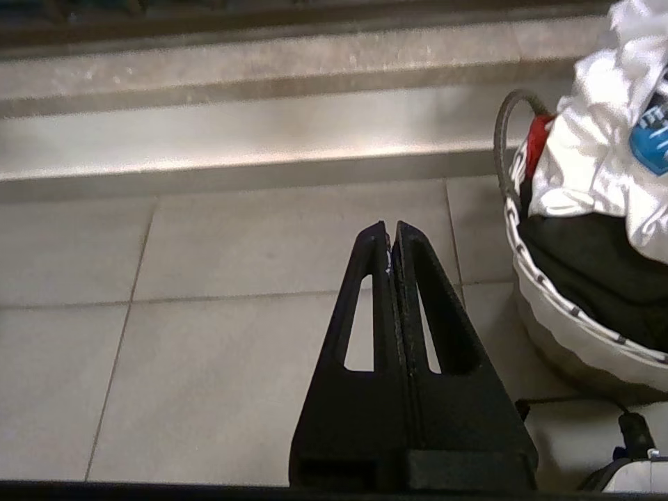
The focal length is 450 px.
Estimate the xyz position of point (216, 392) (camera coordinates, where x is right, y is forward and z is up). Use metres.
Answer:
(-0.191, 0.734, -0.230)

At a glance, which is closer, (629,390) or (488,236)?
(629,390)

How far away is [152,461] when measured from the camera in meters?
0.689

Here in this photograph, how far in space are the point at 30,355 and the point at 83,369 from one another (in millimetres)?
108

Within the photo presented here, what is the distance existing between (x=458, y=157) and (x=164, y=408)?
67.6 cm

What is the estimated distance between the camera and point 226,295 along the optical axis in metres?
0.824

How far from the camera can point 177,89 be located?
0.712 metres

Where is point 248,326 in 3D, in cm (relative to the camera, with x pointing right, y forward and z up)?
(-14.8, 78.7, -13.2)

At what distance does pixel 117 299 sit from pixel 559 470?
2.579 ft

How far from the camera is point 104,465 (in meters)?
0.693

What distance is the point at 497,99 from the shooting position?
739 millimetres

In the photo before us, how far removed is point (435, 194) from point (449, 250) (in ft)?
0.423

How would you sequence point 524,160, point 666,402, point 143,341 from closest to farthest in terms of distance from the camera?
point 524,160
point 666,402
point 143,341

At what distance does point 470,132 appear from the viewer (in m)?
0.811

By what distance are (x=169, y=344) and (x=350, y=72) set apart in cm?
54.3

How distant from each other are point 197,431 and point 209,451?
39 millimetres

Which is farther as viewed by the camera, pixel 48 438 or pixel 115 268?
pixel 115 268

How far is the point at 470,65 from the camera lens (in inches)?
26.38

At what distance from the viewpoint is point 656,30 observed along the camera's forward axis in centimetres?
42.4

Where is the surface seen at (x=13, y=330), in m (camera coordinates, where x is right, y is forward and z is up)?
(-0.582, 0.829, -0.145)

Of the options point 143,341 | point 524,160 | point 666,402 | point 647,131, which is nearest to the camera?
point 647,131

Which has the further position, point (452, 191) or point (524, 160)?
point (452, 191)

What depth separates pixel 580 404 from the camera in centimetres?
66.1
